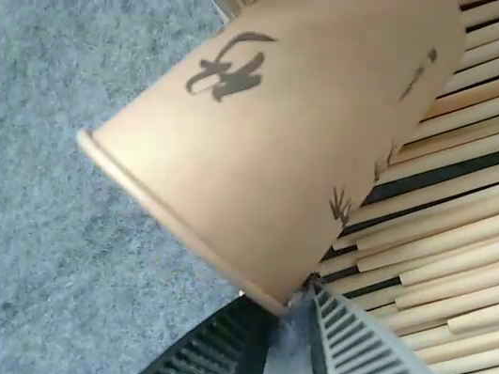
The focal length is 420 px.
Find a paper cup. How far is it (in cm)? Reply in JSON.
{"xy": [273, 141], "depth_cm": 9.5}
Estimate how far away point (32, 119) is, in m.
0.21
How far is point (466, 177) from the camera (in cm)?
14.9
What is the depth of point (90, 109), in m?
0.20
